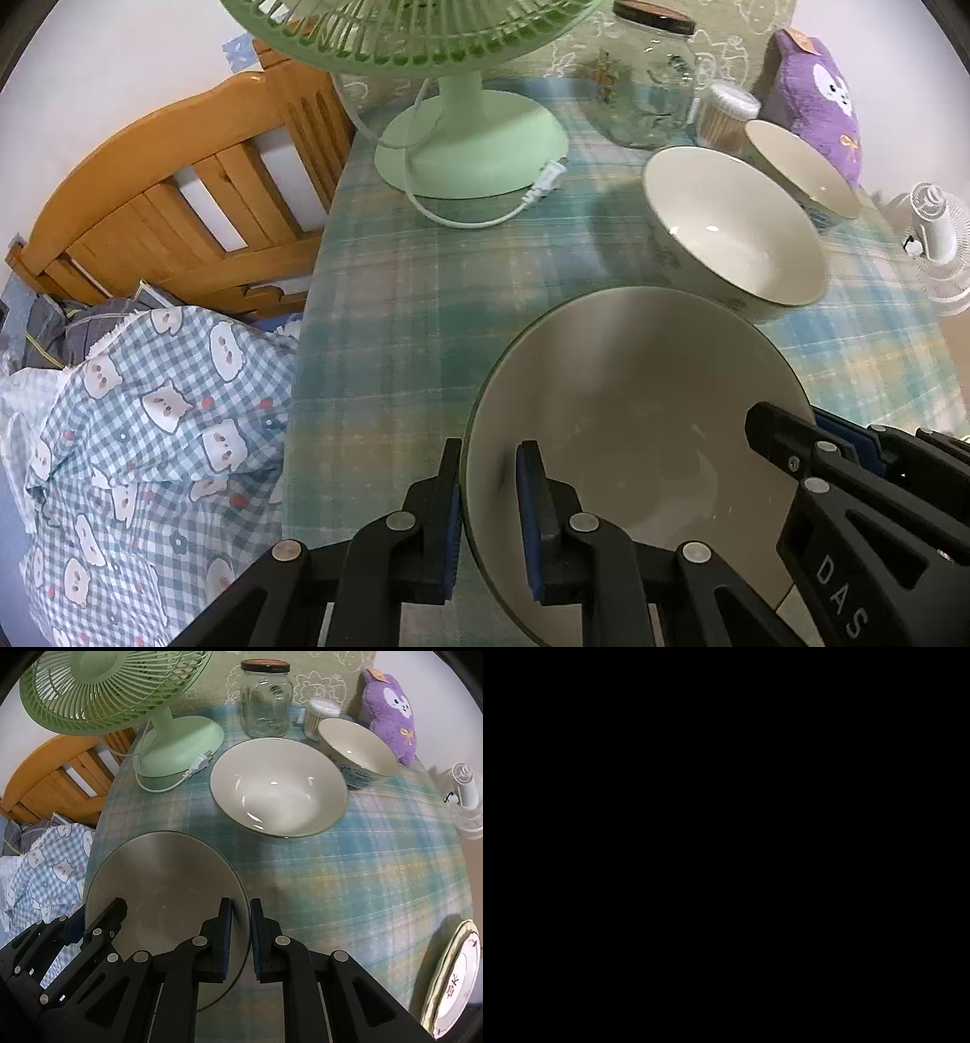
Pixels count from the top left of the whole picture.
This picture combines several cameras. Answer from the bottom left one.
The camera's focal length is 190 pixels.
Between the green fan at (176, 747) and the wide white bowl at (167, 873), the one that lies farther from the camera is the green fan.
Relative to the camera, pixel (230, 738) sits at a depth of 29.3 cm.
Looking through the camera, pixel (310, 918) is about 17.4 cm away.
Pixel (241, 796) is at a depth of 19.7 cm.
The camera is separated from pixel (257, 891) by 18.8 cm.
